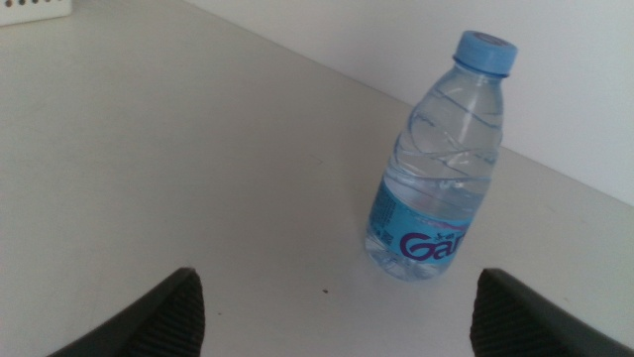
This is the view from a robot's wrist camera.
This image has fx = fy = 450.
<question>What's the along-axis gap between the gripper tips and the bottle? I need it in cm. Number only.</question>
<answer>15</answer>
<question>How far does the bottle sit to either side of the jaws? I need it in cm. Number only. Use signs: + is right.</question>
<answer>7</answer>
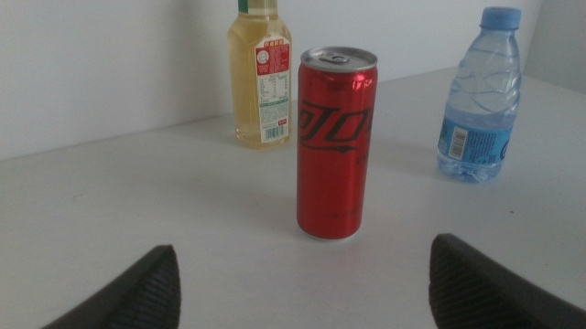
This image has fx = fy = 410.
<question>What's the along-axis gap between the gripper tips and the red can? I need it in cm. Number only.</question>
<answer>18</answer>
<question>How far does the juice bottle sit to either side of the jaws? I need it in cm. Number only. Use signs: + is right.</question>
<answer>-4</answer>
